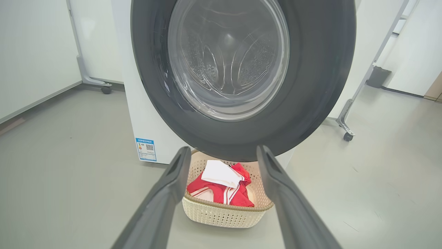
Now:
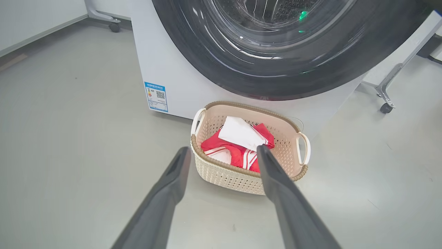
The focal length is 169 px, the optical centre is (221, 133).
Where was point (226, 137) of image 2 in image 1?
[208, 178]
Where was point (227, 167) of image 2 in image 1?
[210, 205]
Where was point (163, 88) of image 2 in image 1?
[151, 142]
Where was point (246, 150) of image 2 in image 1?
[226, 187]
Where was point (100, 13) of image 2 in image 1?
[93, 79]
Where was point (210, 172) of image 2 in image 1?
[195, 211]
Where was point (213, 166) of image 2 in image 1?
[198, 205]
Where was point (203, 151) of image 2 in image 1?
[189, 193]
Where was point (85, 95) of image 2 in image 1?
[81, 153]
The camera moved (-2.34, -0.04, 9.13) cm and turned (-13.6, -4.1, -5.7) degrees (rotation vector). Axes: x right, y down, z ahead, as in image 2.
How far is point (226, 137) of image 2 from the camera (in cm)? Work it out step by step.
Same point in image 1: (208, 178)
Lens distortion: small
Without the rotation = (208, 178) rotated by (13.6, 4.1, 5.7) degrees = (218, 136)
Parallax in x = 218 - 226 = -8 px, too small to triangulate
Depth by eye ≈ 44.4 cm
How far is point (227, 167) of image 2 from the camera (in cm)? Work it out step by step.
Same point in image 1: (210, 205)
Lens distortion: small
Without the rotation = (210, 205) rotated by (13.6, 4.1, 5.7) degrees = (218, 160)
Parallax in x = 218 - 227 = -9 px, too small to triangulate
Depth by eye ≈ 36.9 cm
